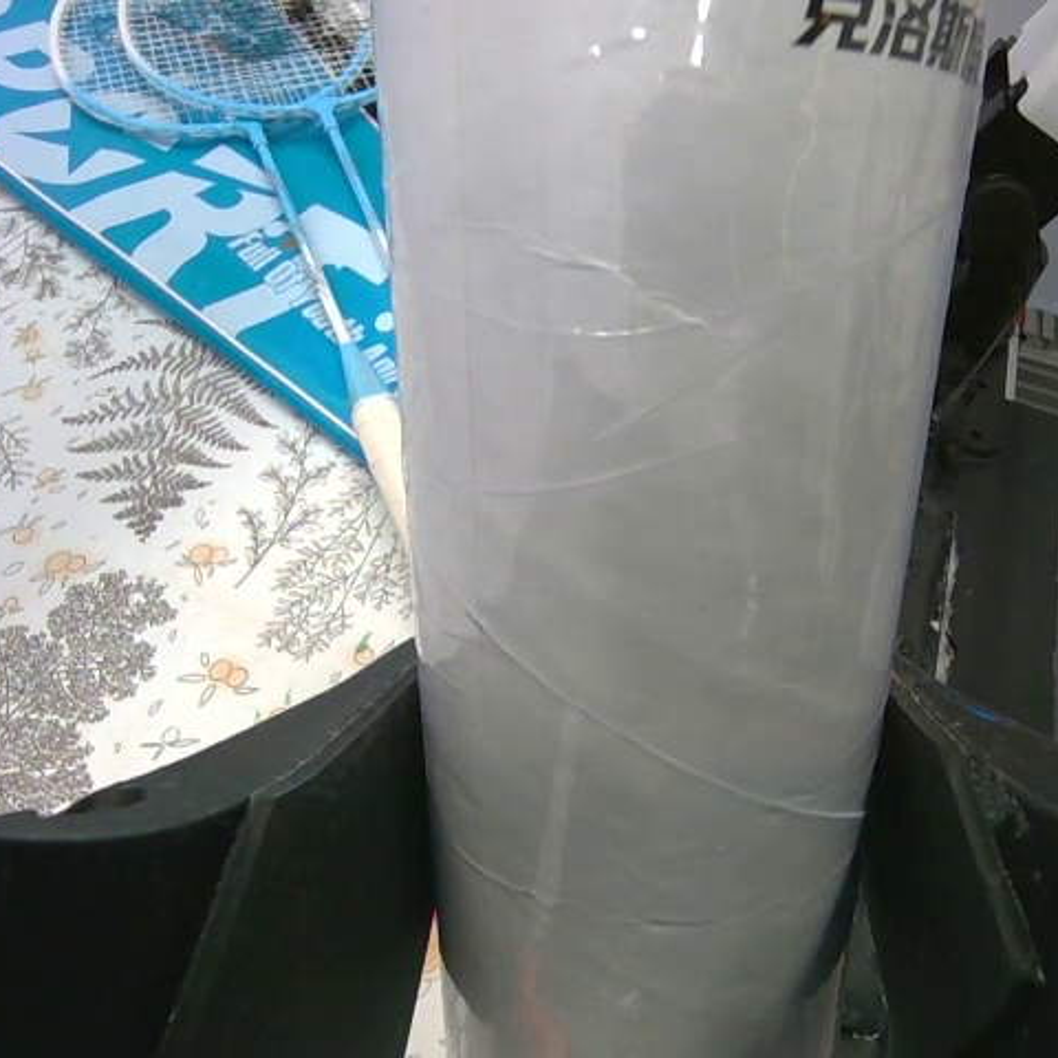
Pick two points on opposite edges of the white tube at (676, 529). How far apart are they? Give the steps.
Actual size ≈ 5.4 cm
Endpoints: (413, 529), (907, 529)
Size in the image = 907 − 413 = 494 px
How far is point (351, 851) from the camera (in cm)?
9.2
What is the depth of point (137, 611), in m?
0.373
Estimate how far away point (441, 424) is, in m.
0.087
